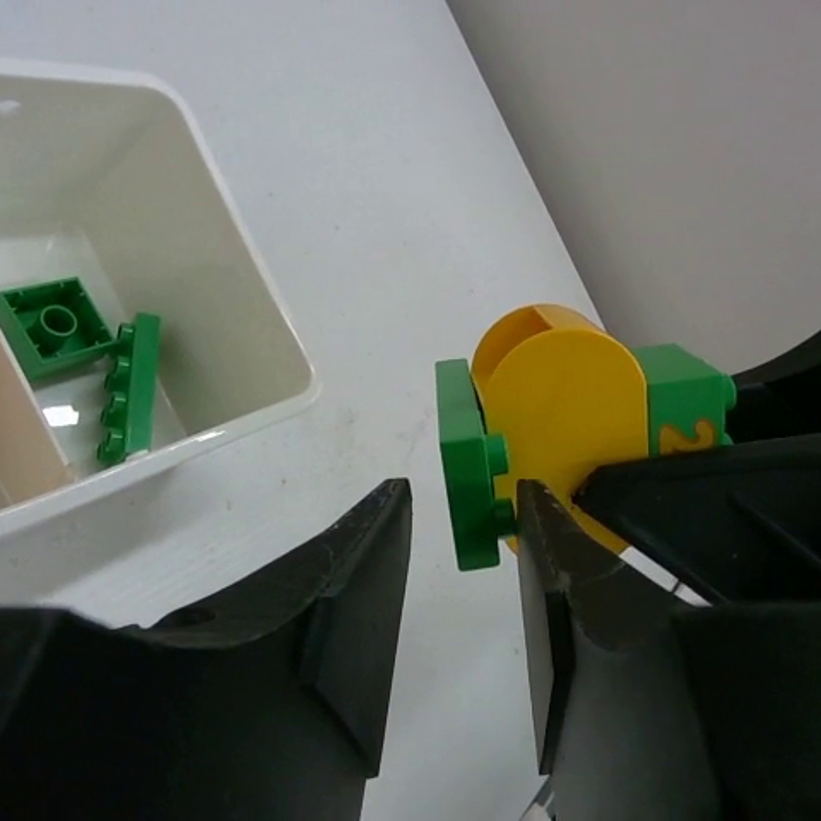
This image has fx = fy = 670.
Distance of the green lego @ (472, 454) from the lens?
14.2 cm
